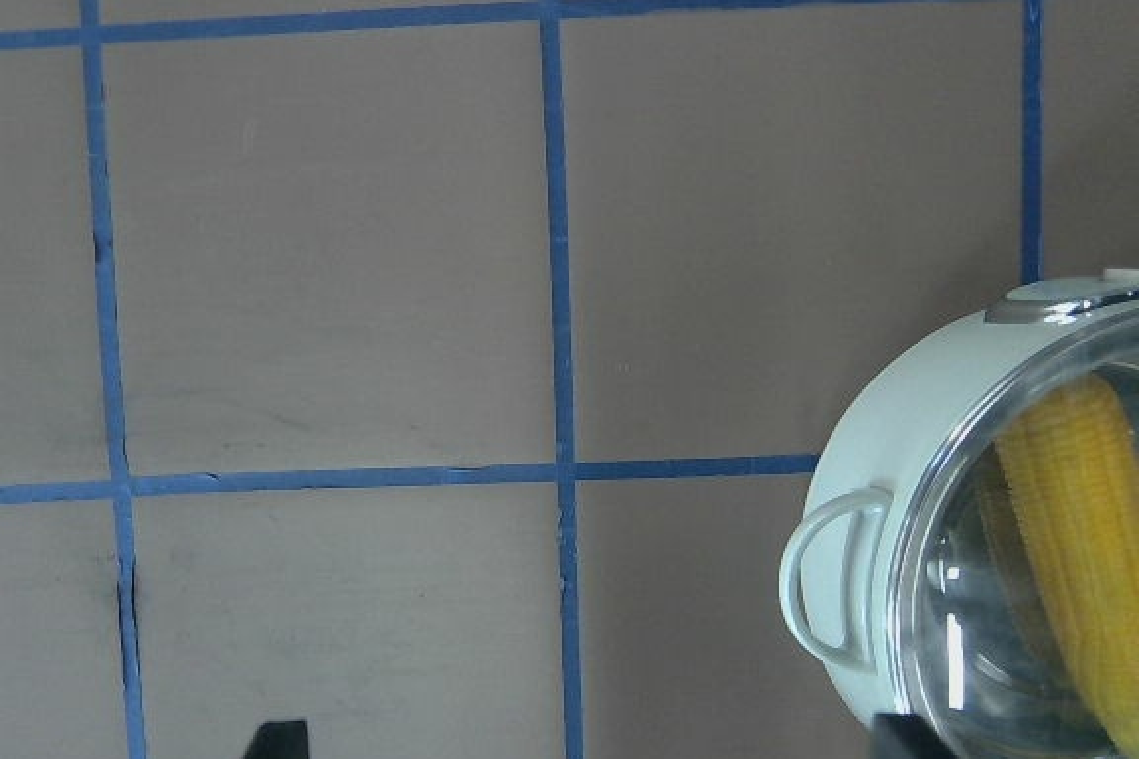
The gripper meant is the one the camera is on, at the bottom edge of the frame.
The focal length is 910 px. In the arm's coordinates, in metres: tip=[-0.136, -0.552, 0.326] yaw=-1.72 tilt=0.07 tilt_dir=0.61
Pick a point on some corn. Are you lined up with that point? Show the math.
Corn: pixel (1066, 455)
Spot straight below the gripper: (565, 484)
Error right in the image ~ 0.208 m
Error up in the image ~ 0.023 m
Image right, in the arm's axes = (cos(yaw), sin(yaw)) = (cos(-1.72), sin(-1.72)) = (-0.149, -0.989)
Image up, in the arm's axes = (-sin(yaw), cos(yaw)) = (0.989, -0.149)
Move = error right * image right + error up * image up = 0.208 * (-0.149, -0.989) + 0.023 * (0.989, -0.149) = (-0.008, -0.209) m
New position = tip + move = (-0.136, -0.552) + (-0.008, -0.209) = (-0.144, -0.761) m
Length of the move = sqrt((-0.008)**2 + (-0.209)**2) = 0.209 m
Lined up (within 0.02 m)? 0.209 >= 0.02, so no
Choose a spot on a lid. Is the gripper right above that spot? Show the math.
Lid: pixel (1013, 615)
Spot straight below the gripper: (565, 484)
Error right in the image ~ 0.214 m
Error up in the image ~ -0.060 m
Image right, in the arm's axes = (cos(yaw), sin(yaw)) = (cos(-1.72), sin(-1.72)) = (-0.149, -0.989)
Image up, in the arm's axes = (-sin(yaw), cos(yaw)) = (0.989, -0.149)
Move = error right * image right + error up * image up = 0.214 * (-0.149, -0.989) + (-0.060) * (0.989, -0.149) = (-0.091, -0.203) m
New position = tip + move = (-0.136, -0.552) + (-0.091, -0.203) = (-0.227, -0.755) m
Length of the move = sqrt((-0.091)**2 + (-0.203)**2) = 0.222 m
Lined up (within 0.02 m)? 0.222 >= 0.02, so no
